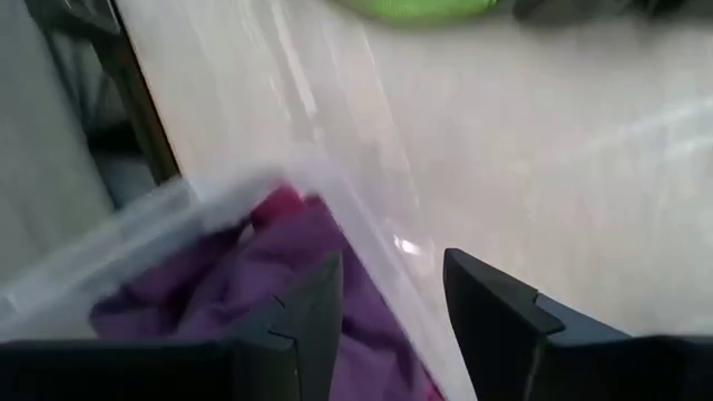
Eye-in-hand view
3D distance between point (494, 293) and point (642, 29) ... 0.308 m
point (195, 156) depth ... 0.279 m
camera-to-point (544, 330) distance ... 0.060 m
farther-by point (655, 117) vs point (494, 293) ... 0.204 m
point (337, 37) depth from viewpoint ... 0.270 m
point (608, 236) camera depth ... 0.289 m
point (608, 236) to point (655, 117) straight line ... 0.099 m
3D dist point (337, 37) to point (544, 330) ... 0.260 m
